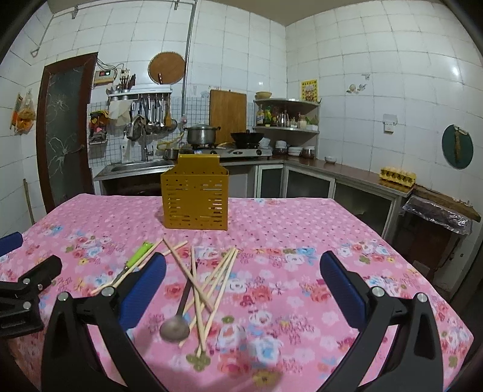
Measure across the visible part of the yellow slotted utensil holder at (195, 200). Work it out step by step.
True span: about 15.0 cm
Edge pixels: (161, 191), (228, 192)
Apparent span = sqrt((228 - 161)^2 + (192 - 191)^2) = 67 px
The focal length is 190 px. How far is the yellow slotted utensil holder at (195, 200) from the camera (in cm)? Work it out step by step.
Distance = focal length * true span / apparent span = 190 * 15.0 / 67 = 42.5 cm
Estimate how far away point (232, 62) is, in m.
1.633
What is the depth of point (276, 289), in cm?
25.6
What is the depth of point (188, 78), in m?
1.476
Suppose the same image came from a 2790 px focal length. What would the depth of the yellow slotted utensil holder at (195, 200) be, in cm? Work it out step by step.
Distance = focal length * true span / apparent span = 2790 * 15.0 / 67 = 624.6 cm
